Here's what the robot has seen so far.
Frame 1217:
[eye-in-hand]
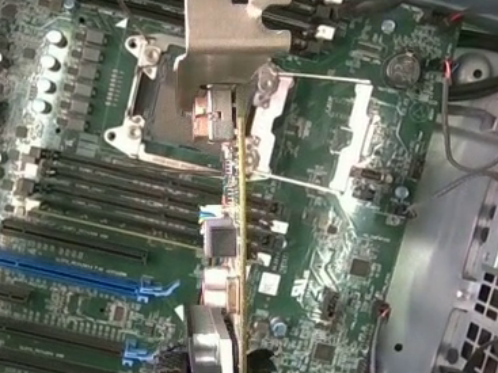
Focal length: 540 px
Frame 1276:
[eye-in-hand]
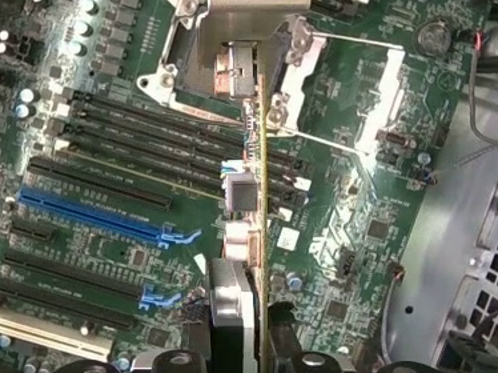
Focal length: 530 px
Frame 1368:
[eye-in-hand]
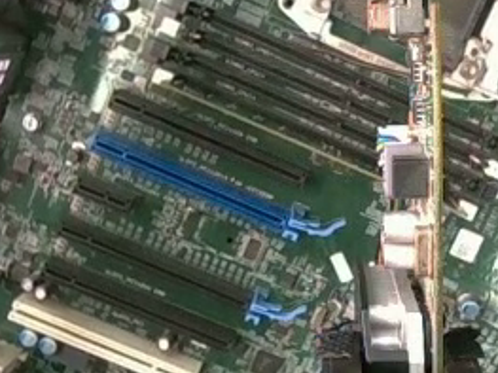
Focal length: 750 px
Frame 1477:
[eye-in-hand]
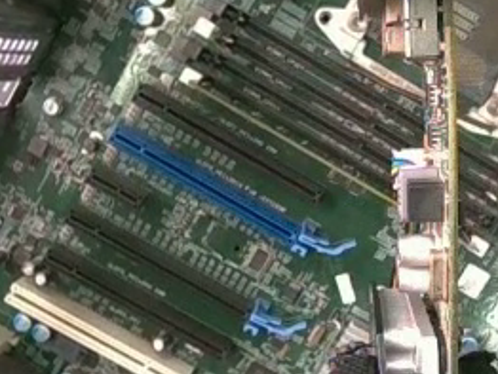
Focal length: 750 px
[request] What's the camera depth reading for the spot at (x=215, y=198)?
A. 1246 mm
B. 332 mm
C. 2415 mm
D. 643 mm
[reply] B.
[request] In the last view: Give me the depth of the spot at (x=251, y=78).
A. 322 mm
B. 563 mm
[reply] A.
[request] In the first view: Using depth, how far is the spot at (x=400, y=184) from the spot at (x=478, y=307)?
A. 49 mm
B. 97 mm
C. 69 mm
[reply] B.
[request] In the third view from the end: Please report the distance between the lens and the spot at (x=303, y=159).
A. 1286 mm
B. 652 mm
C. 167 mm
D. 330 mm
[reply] D.
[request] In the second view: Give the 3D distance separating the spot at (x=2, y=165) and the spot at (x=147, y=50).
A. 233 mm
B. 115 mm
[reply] B.
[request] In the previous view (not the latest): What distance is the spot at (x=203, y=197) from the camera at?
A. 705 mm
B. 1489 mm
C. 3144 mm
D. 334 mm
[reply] D.
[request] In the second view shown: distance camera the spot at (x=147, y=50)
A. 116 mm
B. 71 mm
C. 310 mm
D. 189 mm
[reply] C.
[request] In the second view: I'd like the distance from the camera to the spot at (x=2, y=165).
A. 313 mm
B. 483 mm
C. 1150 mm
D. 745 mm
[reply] A.
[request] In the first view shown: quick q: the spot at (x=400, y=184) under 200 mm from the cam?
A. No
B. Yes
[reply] A.
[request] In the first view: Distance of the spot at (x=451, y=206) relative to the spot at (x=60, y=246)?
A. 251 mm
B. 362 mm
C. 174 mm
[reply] A.
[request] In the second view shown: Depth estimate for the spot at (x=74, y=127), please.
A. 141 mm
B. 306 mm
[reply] B.
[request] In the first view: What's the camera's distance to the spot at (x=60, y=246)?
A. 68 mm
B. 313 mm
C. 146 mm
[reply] B.
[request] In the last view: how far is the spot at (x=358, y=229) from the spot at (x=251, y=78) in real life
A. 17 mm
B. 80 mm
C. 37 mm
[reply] B.
